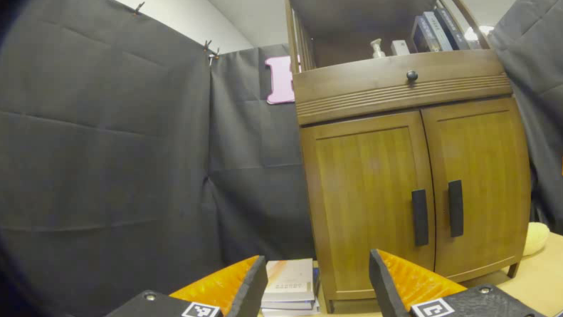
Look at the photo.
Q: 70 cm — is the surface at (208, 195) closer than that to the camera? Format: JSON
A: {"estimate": false}
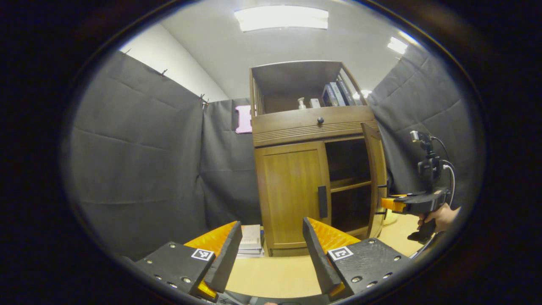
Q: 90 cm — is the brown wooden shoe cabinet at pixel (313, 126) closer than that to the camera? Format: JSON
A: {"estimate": true}
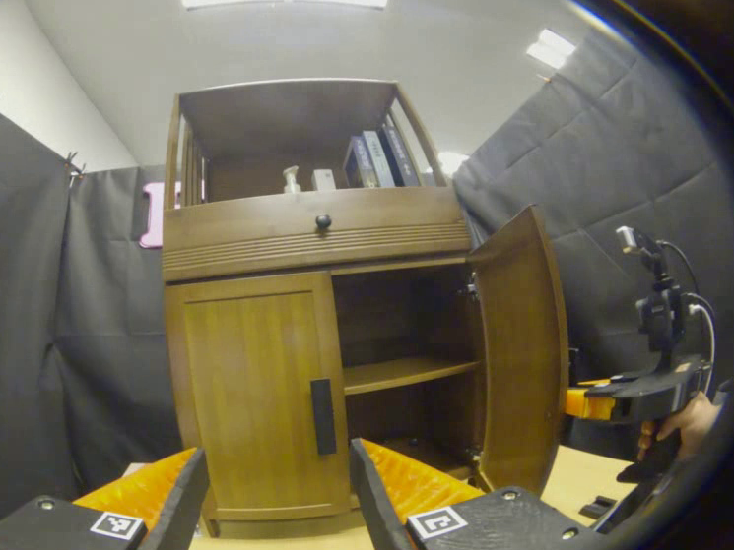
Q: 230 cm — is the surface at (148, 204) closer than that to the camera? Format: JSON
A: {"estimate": true}
